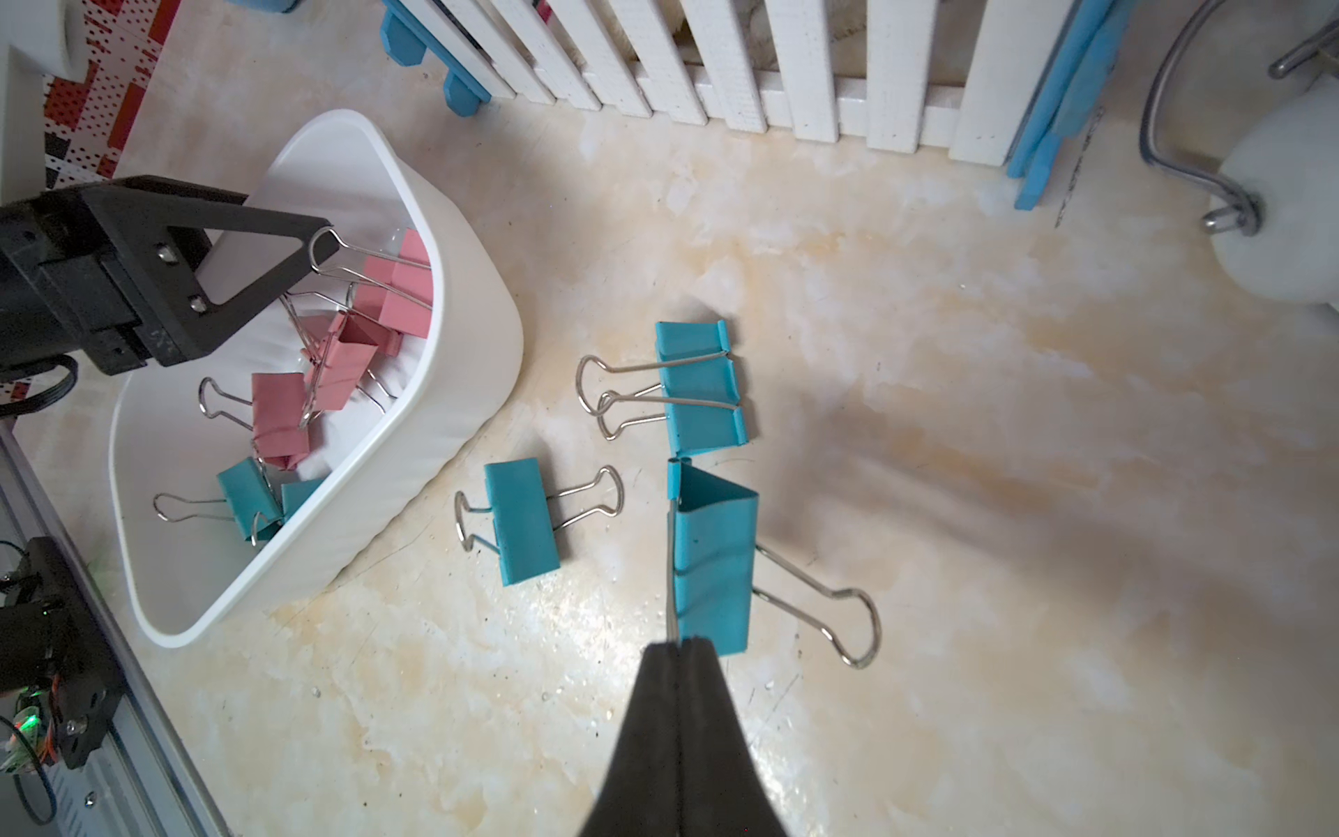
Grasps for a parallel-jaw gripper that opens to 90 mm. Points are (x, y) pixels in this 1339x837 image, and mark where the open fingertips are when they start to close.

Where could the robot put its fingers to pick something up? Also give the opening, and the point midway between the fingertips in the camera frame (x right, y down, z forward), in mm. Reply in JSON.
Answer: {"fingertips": [[513, 589], [582, 549]], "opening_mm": 43, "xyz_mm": [-58, 68, 217]}

